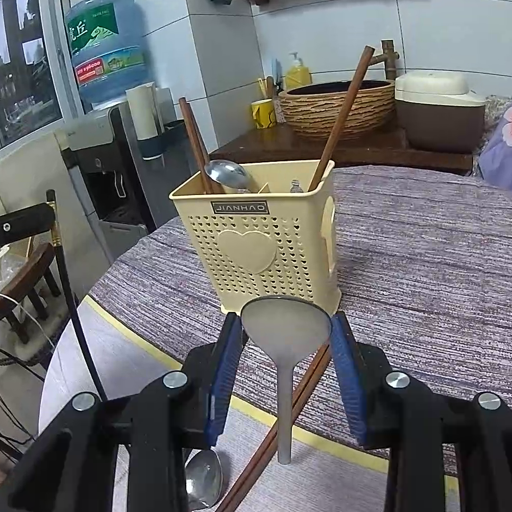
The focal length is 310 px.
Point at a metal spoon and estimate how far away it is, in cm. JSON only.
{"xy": [226, 173], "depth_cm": 27.6}
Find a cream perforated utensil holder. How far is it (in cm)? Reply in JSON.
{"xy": [269, 240], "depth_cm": 26.1}
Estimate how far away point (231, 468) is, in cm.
19.8
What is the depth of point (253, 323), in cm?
13.2
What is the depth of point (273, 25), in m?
1.06
